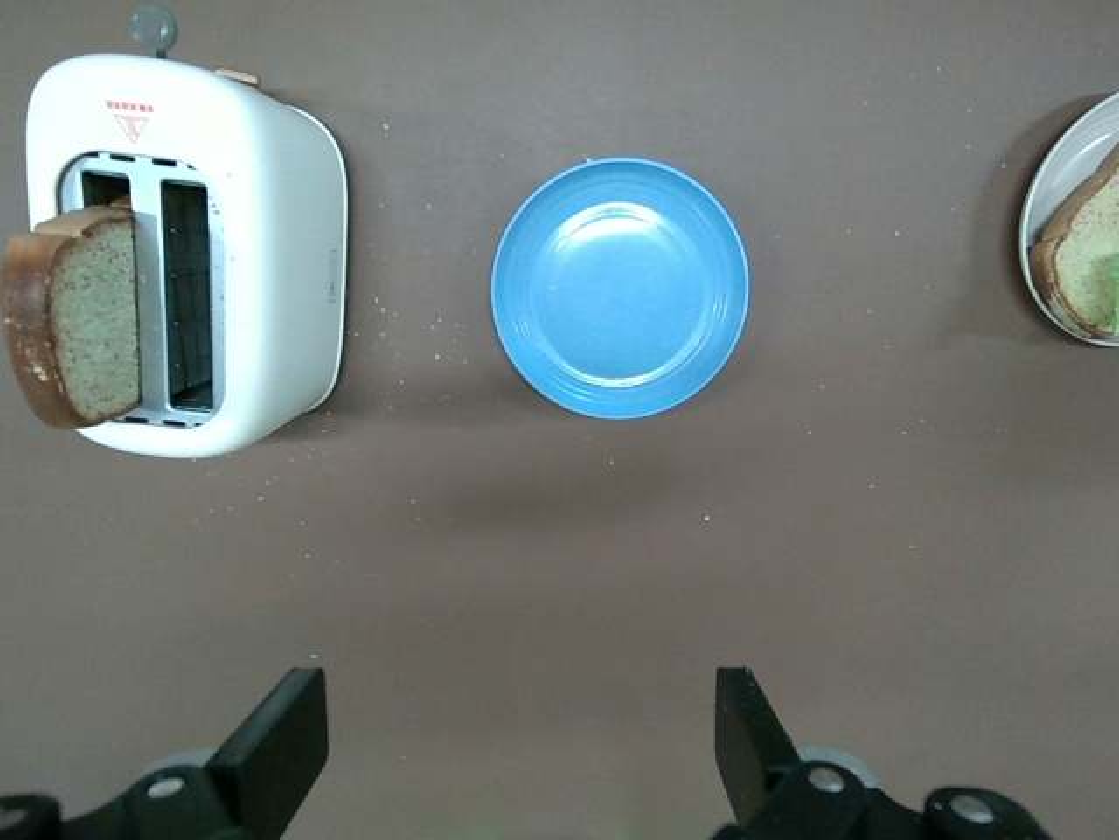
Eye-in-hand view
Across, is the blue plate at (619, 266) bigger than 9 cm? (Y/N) Y
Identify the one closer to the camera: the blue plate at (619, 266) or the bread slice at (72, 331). The bread slice
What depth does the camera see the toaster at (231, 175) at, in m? About 0.364 m
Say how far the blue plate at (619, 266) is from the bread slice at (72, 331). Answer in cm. About 36.0 cm
